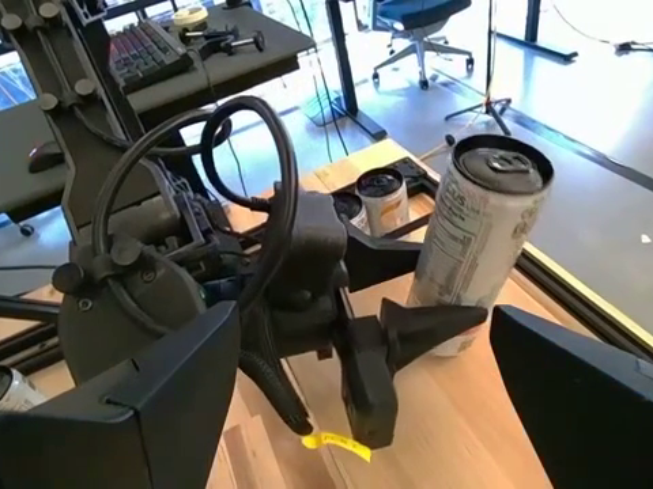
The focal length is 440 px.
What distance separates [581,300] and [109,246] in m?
0.491

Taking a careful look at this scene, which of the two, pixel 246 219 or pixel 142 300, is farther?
pixel 246 219

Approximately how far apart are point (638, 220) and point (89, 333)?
197.9 cm

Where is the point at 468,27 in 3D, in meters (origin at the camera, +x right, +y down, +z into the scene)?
(1.039, -1.585, 3.185)

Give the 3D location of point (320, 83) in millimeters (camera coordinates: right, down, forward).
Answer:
(-41, -1126, 3081)

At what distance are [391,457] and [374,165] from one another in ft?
1.938

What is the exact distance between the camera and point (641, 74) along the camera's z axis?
2.431 metres

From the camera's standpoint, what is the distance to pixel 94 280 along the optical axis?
7.30 inches

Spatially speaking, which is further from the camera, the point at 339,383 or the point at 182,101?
the point at 182,101

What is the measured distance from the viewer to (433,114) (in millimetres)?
2569

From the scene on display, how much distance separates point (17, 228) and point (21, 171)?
1.970 m

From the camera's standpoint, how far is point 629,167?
1896 mm

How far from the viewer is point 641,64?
8.210 ft

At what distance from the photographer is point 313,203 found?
0.787ft

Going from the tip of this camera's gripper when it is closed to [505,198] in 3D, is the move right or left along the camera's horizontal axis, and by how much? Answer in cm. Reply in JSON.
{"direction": "right", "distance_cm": 7.5}

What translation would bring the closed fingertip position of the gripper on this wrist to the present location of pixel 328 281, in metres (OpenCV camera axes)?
(-0.011, 0.002, 0.137)

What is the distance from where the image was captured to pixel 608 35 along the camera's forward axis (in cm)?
284.1

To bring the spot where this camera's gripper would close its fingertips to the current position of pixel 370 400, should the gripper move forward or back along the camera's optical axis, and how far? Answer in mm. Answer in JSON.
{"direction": "forward", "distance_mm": 97}

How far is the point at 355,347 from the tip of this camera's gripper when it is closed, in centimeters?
12.5

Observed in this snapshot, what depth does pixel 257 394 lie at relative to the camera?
512 millimetres

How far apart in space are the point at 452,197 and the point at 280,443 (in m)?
0.348

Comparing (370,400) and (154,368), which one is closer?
(154,368)

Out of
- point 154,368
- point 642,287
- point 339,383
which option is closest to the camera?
point 154,368

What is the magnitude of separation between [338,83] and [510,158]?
294.7cm

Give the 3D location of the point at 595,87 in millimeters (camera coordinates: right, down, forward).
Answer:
(1511, -884, 2431)

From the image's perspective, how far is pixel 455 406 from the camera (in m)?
0.302

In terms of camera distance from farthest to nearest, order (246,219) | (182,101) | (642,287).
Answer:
1. (642,287)
2. (182,101)
3. (246,219)
